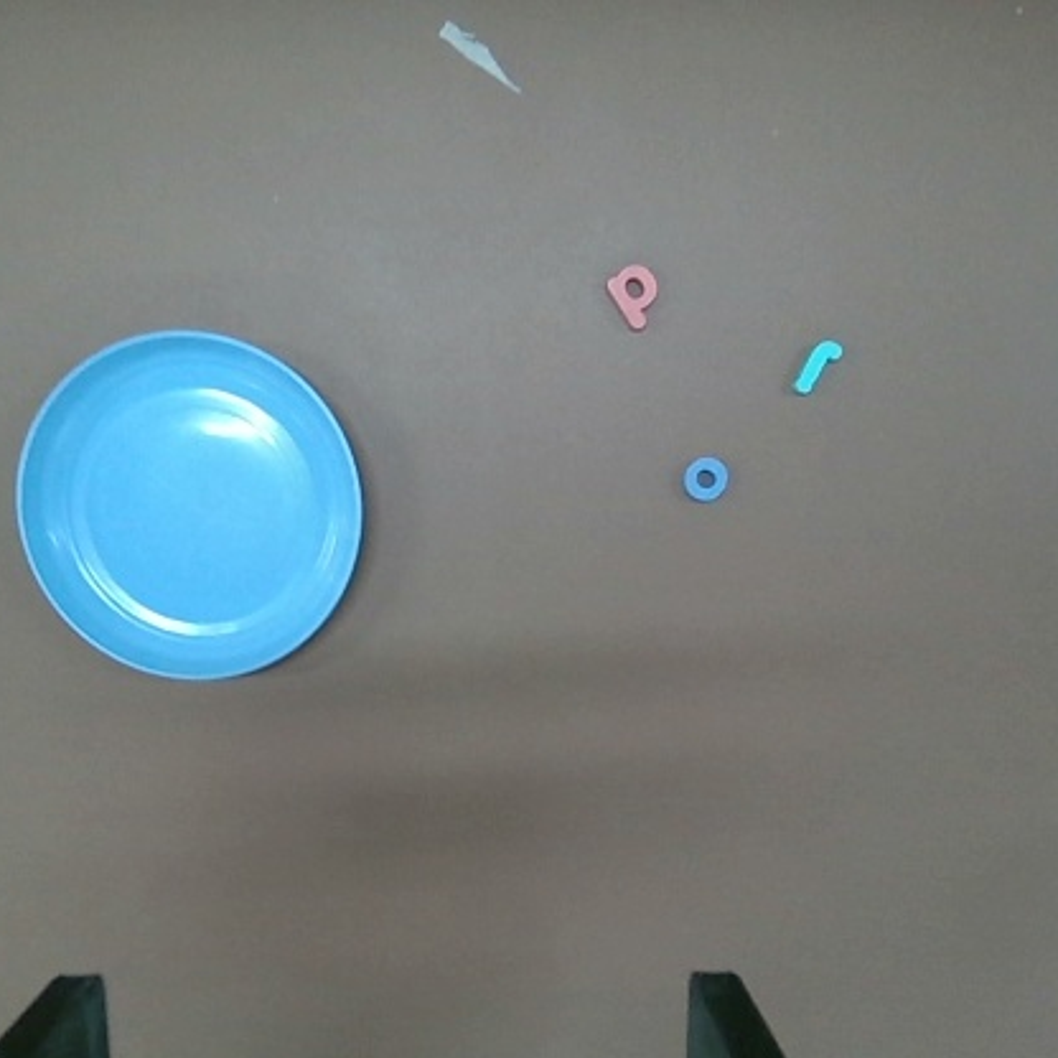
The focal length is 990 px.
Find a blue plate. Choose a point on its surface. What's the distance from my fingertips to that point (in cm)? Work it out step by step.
Where the fingertips would meet: pixel (401, 994), depth ≈ 16.4 cm
Blue plate: pixel (186, 494), depth ≈ 57.7 cm
Forward = object depth - fingertip depth = 57.7 - 16.4 = 41.3 cm
Right of the fingertips ≈ -15.1 cm
Down from the fingertips ≈ -13.7 cm
Total distance = √(forward² + right² + down²) = √(41.3² + (-15.1)² + (-13.7)²) = 46.1 cm
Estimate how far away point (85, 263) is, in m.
0.558
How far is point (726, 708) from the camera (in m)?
0.601
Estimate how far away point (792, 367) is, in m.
0.565
